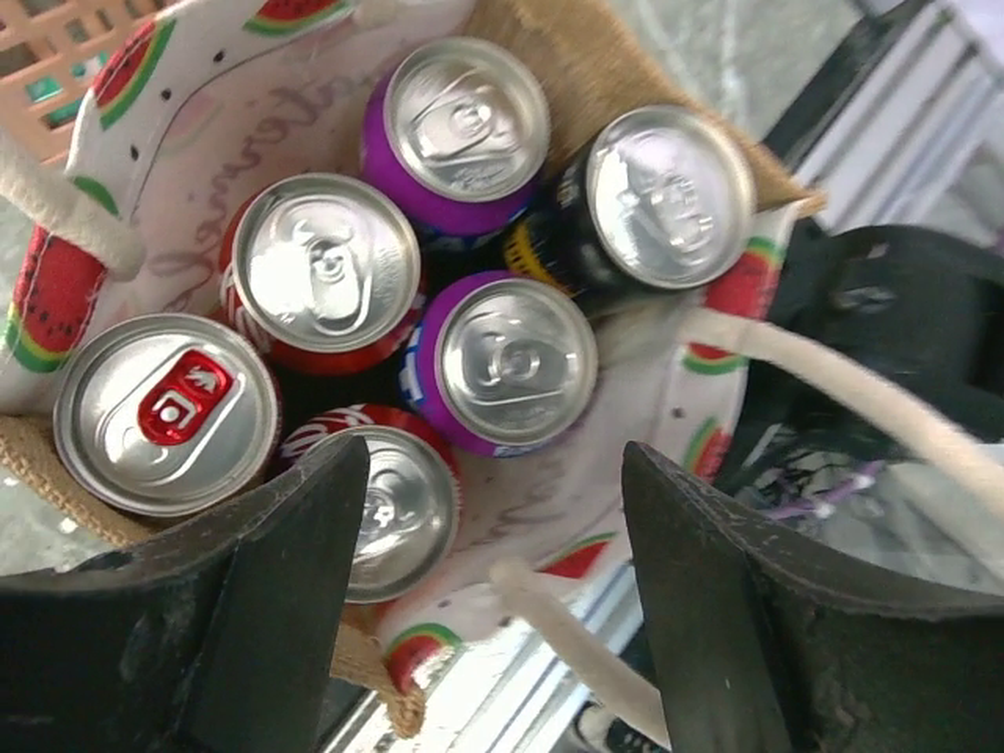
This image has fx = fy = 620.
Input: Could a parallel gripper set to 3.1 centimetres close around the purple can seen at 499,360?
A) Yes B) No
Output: B
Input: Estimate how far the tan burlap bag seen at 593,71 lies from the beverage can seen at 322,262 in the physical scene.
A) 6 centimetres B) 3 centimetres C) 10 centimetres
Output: C
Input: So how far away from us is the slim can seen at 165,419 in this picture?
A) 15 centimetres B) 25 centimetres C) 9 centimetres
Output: A
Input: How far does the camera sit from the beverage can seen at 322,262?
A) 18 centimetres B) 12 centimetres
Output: A
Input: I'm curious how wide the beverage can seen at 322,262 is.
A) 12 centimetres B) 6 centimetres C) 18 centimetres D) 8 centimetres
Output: B
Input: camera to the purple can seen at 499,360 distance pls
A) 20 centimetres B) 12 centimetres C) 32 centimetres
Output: A
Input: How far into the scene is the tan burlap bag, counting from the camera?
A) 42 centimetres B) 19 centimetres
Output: B
